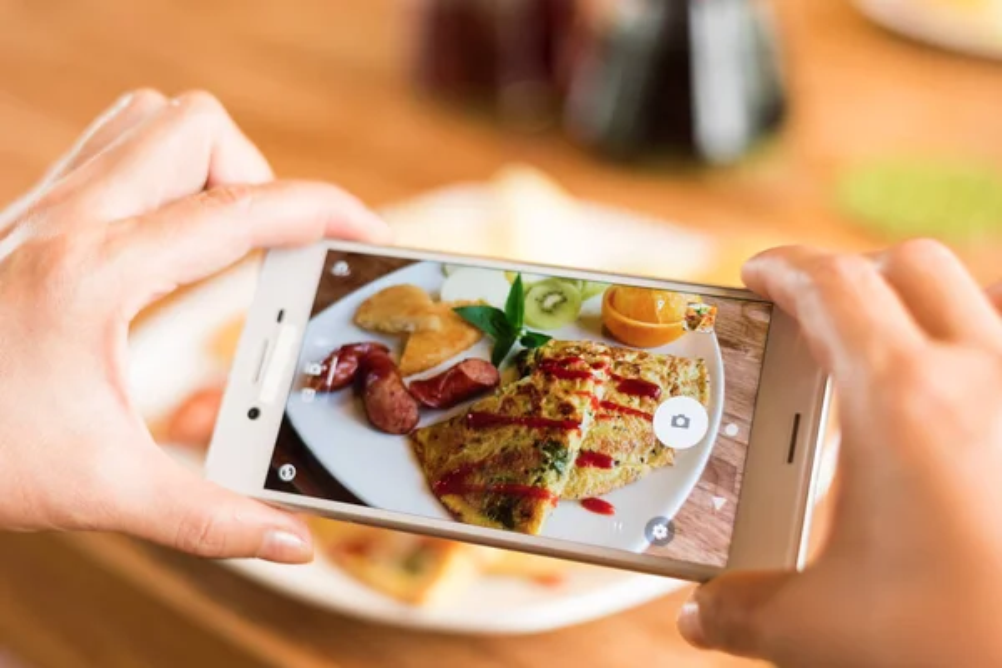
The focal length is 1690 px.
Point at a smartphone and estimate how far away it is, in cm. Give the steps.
Pixel: (523, 408)
Endpoints: (232, 368), (814, 448)
Size in the image = sqrt((814 - 232)**2 + (448 - 368)**2) = 587 px
Physical size ~ 14.3 cm
Distance from the camera = focal length * physical size / size in the image = 1690 * 14.3 / 587 = 41.2 cm
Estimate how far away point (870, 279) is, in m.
0.355
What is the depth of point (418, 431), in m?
0.418
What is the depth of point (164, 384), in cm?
55.5
